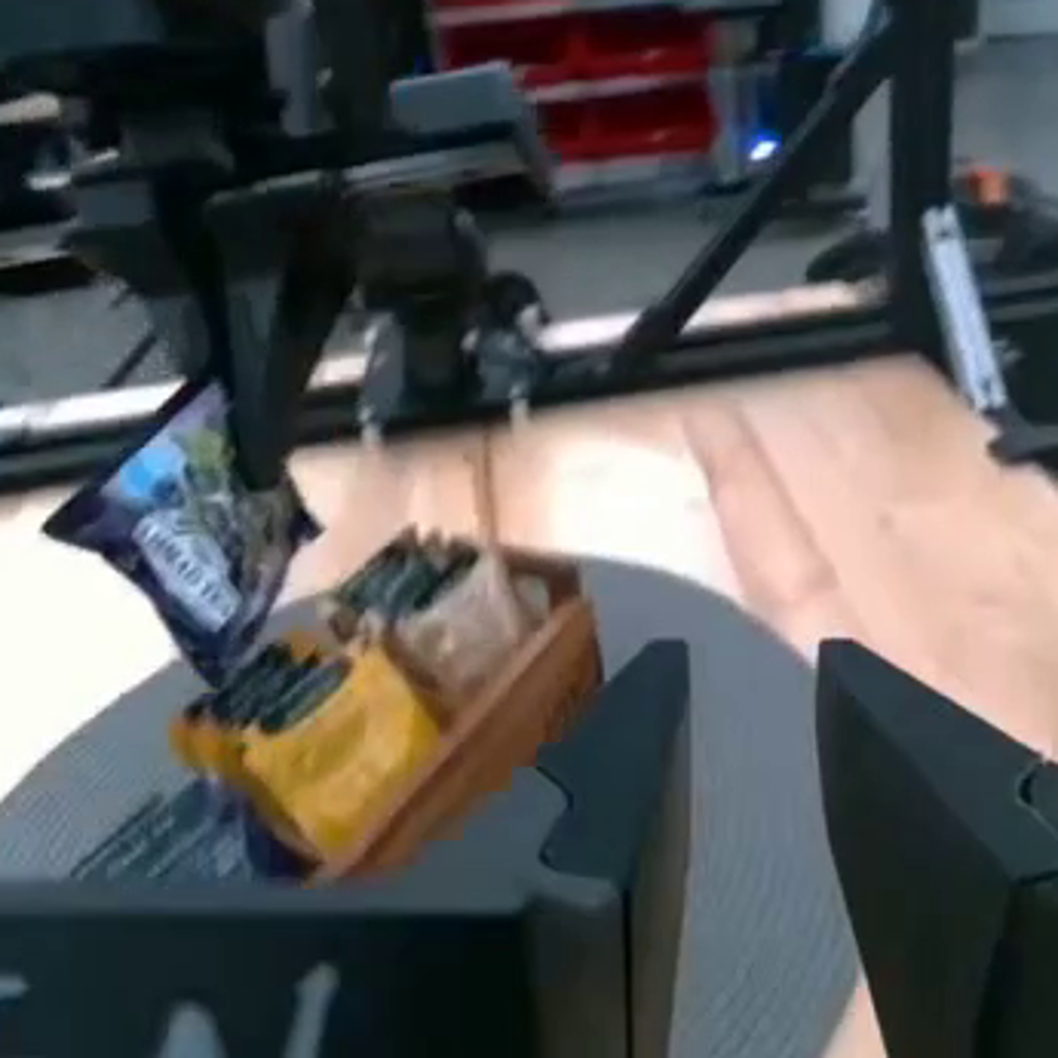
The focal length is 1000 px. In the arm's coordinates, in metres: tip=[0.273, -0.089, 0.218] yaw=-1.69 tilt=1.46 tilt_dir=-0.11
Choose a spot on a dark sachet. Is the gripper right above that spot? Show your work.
Dark sachet: at (200, 538)
Spot straight below the gripper: below the image
Offset right in the image ≈ -0.130 m
Offset up in the image ≈ 0.128 m
Image right, in the arm's axes = (cos(yaw), sin(yaw)) = (cos(-1.69), sin(-1.69)) = (-0.119, -0.993)
Image up, in the arm's axes = (-sin(yaw), cos(yaw)) = (0.993, -0.119)
Move = offset right × image right + offset up × image up = -0.130 × (-0.119, -0.993) + 0.128 × (0.993, -0.119) = (0.143, 0.114) m
New position = tip + move = (0.273, -0.089) + (0.143, 0.114) = (0.416, 0.025) m
Distance to move = √(0.143² + 0.114²) = 0.183 m
Lined up (within 0.02 m)? 0.183 ≥ 0.02, so no
